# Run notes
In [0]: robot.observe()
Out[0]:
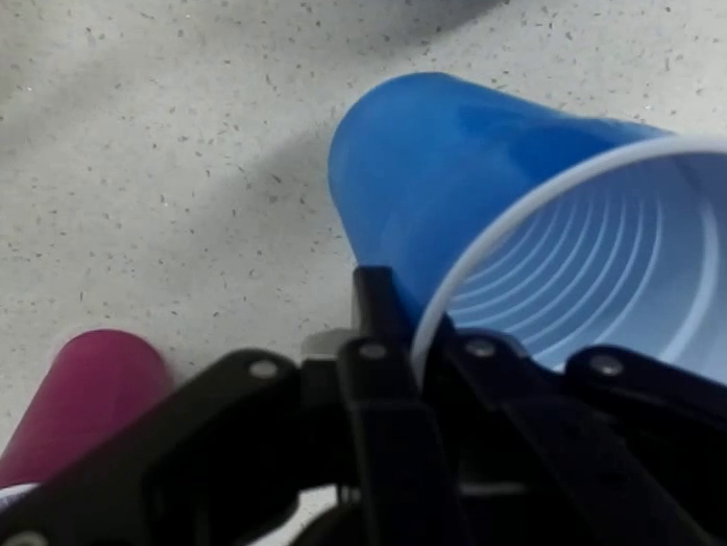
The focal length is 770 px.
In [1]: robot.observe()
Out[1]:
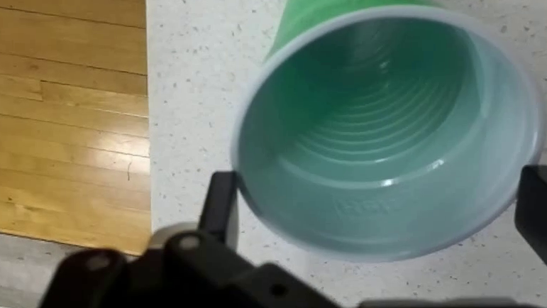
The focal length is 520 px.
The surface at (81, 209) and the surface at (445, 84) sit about 133.2 cm from each other.
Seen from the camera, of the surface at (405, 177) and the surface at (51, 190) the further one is the surface at (51, 190).
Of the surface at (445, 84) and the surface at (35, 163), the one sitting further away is the surface at (35, 163).
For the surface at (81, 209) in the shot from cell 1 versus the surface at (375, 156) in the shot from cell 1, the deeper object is the surface at (81, 209) in the shot from cell 1.
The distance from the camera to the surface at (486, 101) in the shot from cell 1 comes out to 17.2 cm.
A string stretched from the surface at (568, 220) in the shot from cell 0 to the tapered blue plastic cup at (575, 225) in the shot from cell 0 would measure 0.3 cm.
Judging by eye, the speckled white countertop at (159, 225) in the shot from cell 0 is 33.7 cm from the camera.
